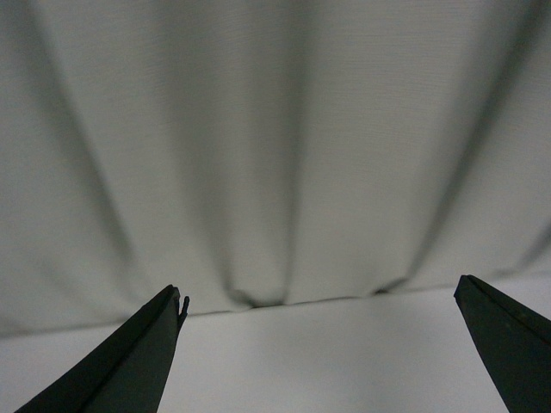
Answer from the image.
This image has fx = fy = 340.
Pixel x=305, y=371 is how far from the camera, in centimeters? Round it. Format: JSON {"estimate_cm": 35}
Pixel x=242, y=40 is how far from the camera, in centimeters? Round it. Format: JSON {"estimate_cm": 19}
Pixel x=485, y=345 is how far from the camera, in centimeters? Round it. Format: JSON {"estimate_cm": 9}
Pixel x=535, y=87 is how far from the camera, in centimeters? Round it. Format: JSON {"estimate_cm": 22}
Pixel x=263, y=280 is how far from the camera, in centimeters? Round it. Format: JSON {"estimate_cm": 36}
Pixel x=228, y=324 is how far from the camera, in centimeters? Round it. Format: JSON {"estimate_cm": 39}
